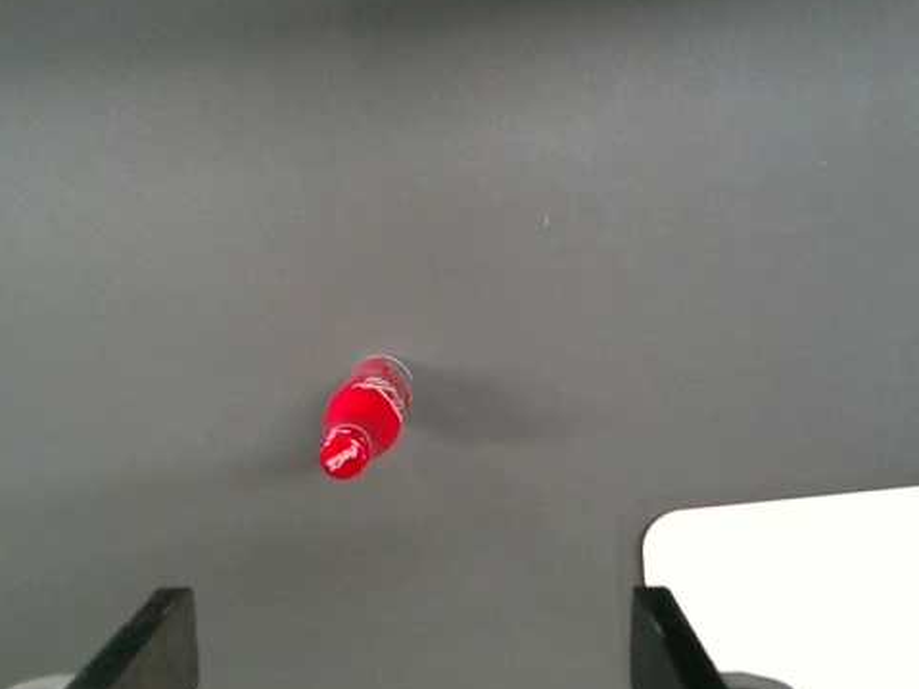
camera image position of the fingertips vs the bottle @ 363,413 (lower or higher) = lower
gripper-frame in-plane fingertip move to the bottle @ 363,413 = 4.7 centimetres to the left / 2.7 centimetres down
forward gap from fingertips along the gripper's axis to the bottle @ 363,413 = 30.3 centimetres
